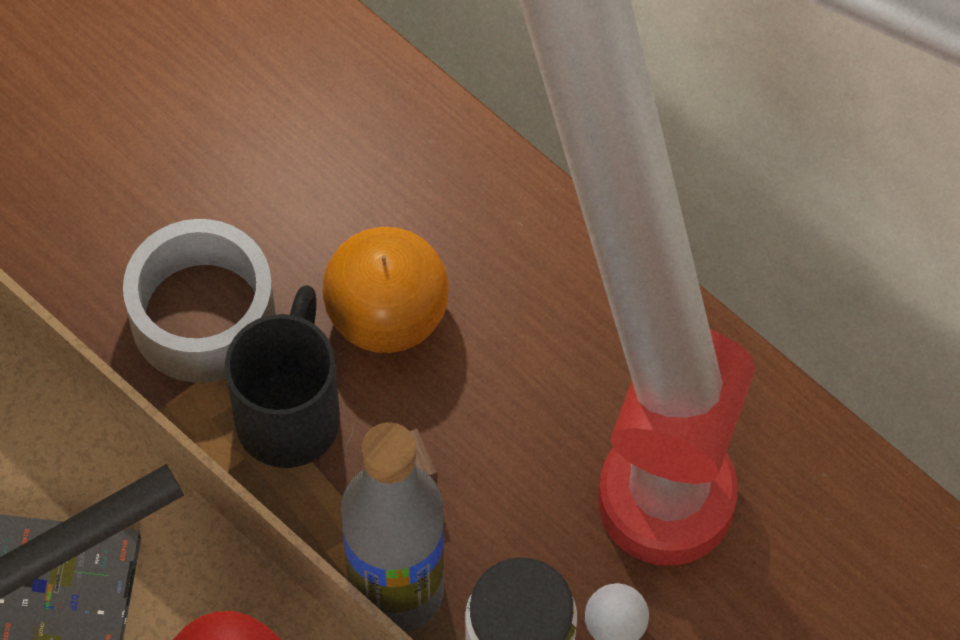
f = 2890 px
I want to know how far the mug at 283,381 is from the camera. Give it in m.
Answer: 1.88 m
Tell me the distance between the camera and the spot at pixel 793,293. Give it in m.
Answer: 2.12 m
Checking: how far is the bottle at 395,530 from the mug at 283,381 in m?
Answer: 0.24 m
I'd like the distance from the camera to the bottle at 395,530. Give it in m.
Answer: 1.67 m
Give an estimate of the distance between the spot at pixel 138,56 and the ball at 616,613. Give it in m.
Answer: 0.53 m
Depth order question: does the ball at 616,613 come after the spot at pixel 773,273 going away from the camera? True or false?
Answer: false
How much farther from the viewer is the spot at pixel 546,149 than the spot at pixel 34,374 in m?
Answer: 0.39 m
